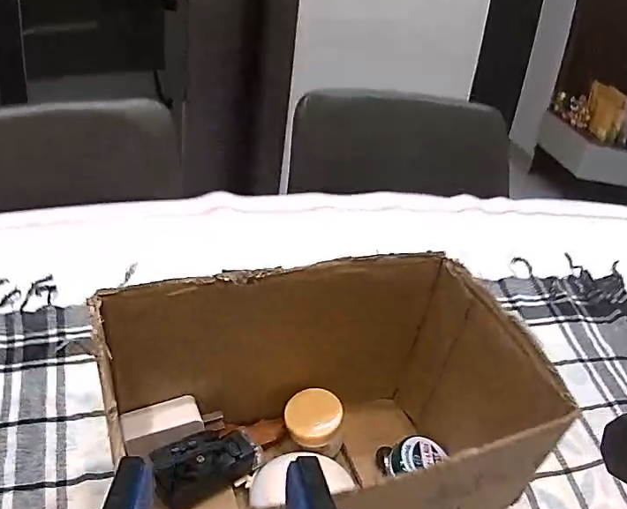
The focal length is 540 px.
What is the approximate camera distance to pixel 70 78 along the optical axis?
9.684ft

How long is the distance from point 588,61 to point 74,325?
9.753 feet

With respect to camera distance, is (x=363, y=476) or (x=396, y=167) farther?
(x=396, y=167)

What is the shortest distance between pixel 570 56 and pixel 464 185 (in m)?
2.279

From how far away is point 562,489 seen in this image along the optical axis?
390 millimetres

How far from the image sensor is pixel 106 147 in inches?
24.36

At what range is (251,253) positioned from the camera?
583mm

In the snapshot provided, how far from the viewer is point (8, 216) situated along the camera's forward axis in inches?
22.92

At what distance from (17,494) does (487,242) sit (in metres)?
0.605

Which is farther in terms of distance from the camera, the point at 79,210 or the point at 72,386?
the point at 79,210

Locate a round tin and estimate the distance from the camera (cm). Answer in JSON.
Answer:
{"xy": [412, 453], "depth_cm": 34.8}

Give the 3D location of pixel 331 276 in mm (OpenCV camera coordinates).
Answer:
(11, 13, 329)

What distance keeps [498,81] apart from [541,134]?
56.5cm

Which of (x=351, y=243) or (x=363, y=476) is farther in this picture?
(x=351, y=243)

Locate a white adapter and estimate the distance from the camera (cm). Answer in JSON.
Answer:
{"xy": [161, 425], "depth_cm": 31.9}

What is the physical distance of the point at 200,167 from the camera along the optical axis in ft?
5.927

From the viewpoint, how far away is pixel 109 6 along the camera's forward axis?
2820 millimetres

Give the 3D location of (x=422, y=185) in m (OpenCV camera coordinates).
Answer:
(0.164, -0.105, 0.802)

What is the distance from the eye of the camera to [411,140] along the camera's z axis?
31.04 inches

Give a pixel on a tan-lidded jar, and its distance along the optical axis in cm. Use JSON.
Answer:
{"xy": [313, 418], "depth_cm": 35.4}
